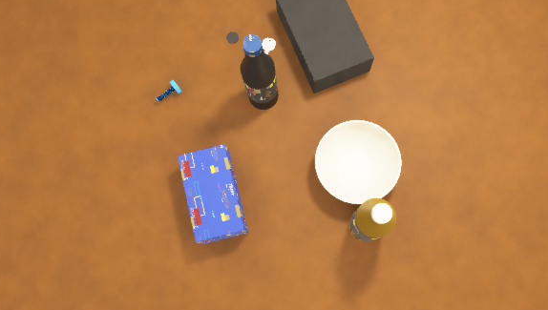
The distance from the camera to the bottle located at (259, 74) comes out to 82.8 centimetres.
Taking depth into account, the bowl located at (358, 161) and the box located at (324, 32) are 25.4 centimetres apart.
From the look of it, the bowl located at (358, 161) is 94.2 centimetres from the camera.
